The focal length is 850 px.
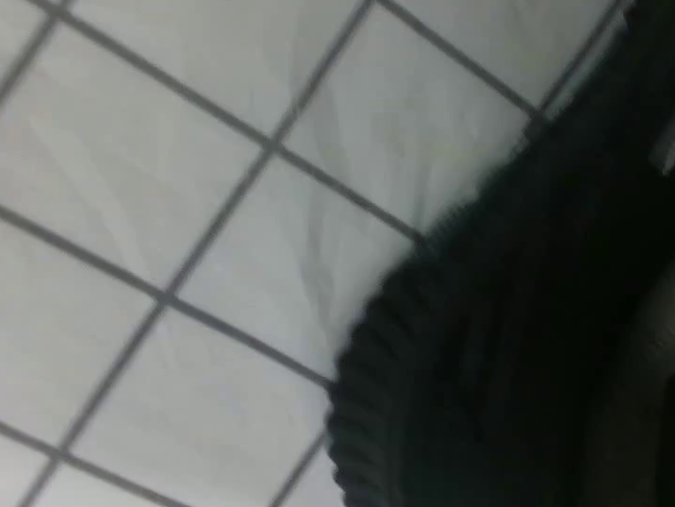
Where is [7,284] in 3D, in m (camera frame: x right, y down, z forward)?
(-0.068, 0.006, 0.188)

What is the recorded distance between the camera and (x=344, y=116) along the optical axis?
7.57 inches

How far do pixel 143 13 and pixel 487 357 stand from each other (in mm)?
101

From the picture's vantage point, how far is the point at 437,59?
19.4 cm

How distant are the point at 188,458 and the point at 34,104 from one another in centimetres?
8.4

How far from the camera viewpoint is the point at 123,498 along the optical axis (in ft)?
0.660

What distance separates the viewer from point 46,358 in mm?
192

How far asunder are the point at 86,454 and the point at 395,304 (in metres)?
0.075

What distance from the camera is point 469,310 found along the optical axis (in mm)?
178

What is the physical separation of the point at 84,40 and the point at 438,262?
3.42 inches

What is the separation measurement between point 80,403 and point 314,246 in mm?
60

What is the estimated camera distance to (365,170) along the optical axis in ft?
0.640

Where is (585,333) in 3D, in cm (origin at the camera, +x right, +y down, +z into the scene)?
(5.3, 1.7, 17.8)

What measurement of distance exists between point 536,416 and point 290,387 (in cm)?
5.8

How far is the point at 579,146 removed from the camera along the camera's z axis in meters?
0.178

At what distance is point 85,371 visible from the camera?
0.636ft

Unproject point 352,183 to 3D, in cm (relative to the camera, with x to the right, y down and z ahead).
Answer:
(0.3, -1.6, 19.5)

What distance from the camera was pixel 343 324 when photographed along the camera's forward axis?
0.201 metres
